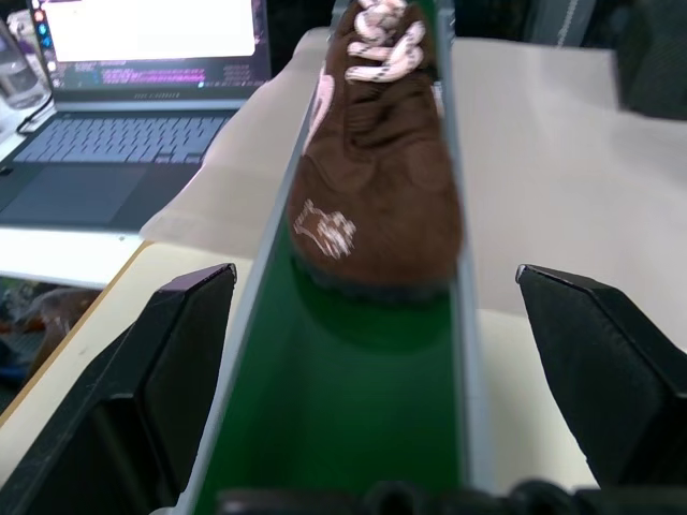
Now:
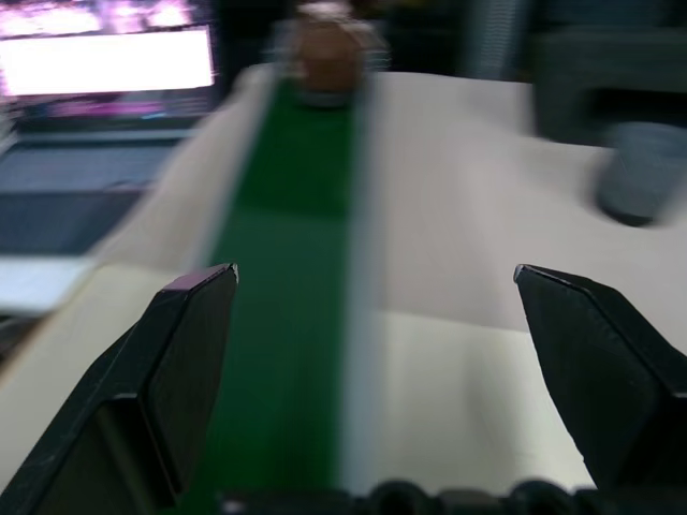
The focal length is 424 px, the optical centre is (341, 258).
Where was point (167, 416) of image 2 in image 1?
on the gripper
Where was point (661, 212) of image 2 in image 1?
out of view
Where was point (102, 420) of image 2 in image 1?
on the gripper
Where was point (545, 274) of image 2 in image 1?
on the gripper
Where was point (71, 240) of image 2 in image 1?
[116, 215]
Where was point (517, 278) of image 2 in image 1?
on the gripper
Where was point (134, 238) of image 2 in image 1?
[188, 216]
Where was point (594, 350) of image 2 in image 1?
on the gripper
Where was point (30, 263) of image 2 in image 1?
[76, 237]
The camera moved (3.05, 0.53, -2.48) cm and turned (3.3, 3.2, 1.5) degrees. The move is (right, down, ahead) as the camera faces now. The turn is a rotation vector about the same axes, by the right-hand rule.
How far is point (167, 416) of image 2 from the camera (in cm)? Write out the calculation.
In image 1: it moves with the camera, so can't triangulate
Depth ≈ 6.4 cm
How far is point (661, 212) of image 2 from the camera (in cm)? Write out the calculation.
In image 1: out of view, so can't triangulate
Depth ≈ 30.0 cm
